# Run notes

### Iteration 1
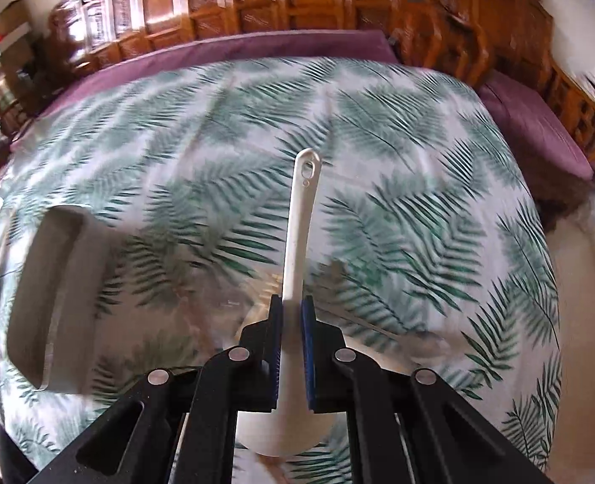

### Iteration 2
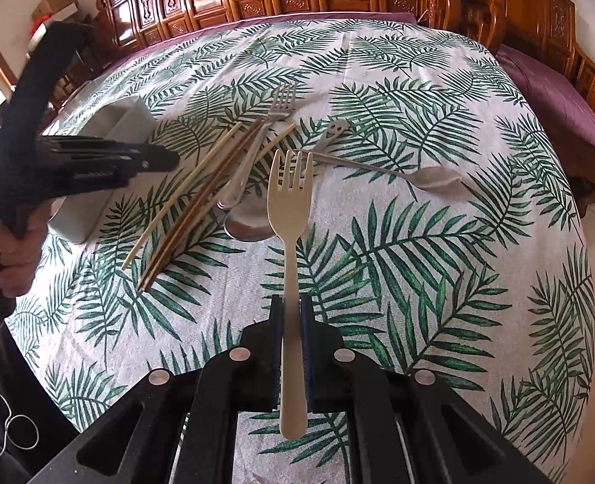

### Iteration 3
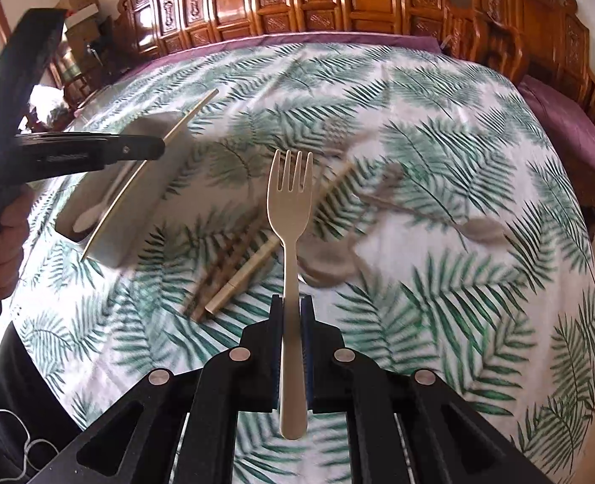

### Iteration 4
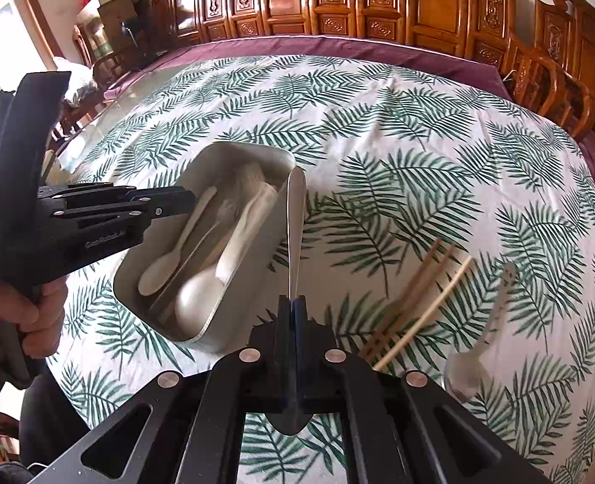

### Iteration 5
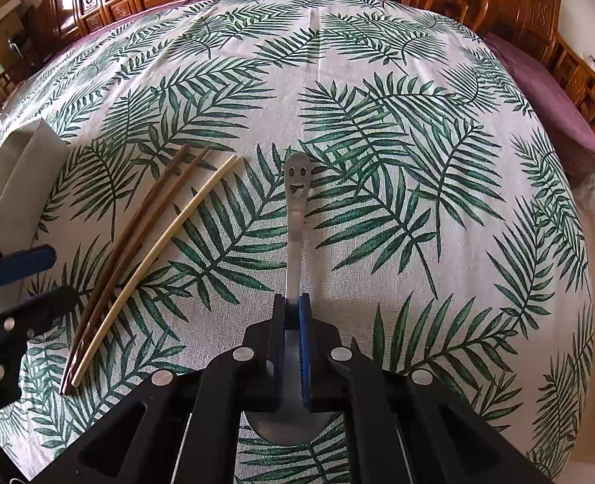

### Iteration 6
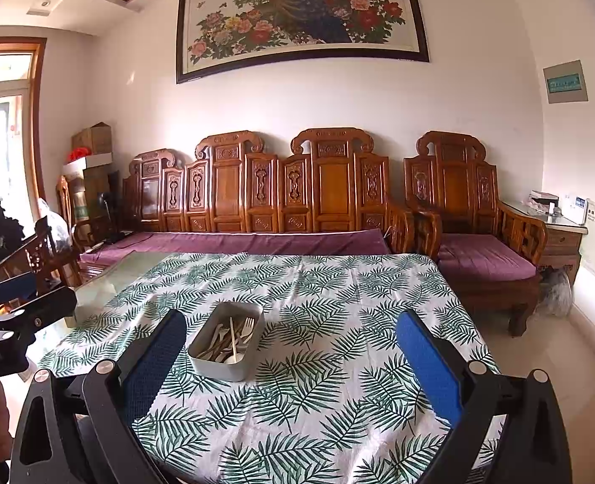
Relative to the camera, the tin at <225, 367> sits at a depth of 42.8cm.
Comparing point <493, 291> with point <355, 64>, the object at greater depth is point <355, 64>.
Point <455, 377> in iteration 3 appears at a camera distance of 14.2cm.
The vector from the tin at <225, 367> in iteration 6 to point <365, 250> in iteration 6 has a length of 98.9cm.
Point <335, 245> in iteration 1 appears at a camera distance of 23.5cm.
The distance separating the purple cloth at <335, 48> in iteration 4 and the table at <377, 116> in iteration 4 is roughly 70.5cm.
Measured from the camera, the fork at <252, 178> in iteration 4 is 29.3cm away.
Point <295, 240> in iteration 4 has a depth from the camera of 14.2cm.
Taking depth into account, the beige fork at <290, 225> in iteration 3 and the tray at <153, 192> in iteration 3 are 20.1cm apart.
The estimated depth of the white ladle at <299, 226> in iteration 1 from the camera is 14.1cm.
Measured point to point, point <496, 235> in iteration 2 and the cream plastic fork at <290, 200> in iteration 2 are 16.4cm apart.
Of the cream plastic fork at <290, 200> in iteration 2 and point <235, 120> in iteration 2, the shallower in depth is the cream plastic fork at <290, 200> in iteration 2.
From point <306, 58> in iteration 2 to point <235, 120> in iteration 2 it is 17.5cm.
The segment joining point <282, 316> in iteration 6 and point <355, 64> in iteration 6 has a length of 156.1cm.
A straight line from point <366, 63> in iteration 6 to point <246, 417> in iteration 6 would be 182.2cm long.
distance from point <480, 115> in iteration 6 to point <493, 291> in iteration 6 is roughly 119.0cm
